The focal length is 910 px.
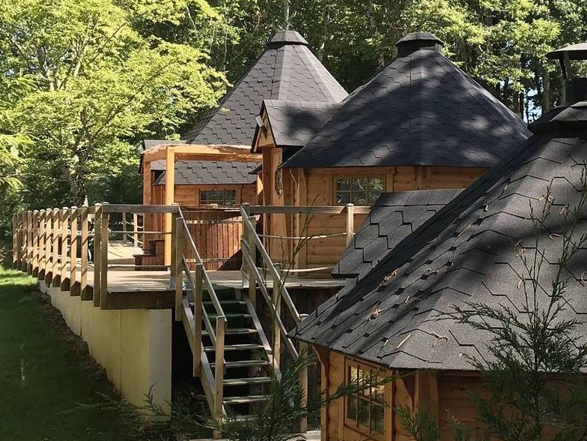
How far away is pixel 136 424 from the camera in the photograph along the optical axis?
2790 millimetres

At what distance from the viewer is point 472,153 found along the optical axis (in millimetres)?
17165

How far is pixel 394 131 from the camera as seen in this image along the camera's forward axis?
696 inches

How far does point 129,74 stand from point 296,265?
9.56 m

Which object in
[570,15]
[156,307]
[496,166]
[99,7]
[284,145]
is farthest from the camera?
[570,15]

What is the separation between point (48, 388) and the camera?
16707 mm

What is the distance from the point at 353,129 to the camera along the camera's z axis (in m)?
18.2

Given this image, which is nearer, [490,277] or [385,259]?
[490,277]

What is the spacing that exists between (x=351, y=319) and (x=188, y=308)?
577 centimetres

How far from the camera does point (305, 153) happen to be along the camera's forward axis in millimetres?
17918

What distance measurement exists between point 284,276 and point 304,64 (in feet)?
29.8

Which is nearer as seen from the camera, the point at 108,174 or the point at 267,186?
the point at 267,186

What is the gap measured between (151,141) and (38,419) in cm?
1009

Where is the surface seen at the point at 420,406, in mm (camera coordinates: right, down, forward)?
(950, 1382, 6779)

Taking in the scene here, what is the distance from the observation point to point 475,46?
31889 millimetres

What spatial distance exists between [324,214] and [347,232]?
1.46m

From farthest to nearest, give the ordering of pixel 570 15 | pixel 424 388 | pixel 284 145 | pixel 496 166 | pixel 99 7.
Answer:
1. pixel 570 15
2. pixel 99 7
3. pixel 284 145
4. pixel 496 166
5. pixel 424 388

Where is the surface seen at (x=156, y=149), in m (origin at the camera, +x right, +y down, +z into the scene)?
(-2.85, -1.52, 20.28)

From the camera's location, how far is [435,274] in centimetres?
771

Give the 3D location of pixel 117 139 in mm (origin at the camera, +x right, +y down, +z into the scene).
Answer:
(-4696, -2210, 26028)

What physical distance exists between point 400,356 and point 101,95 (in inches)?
721

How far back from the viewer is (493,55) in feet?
103

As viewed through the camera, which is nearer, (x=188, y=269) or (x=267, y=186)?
(x=188, y=269)
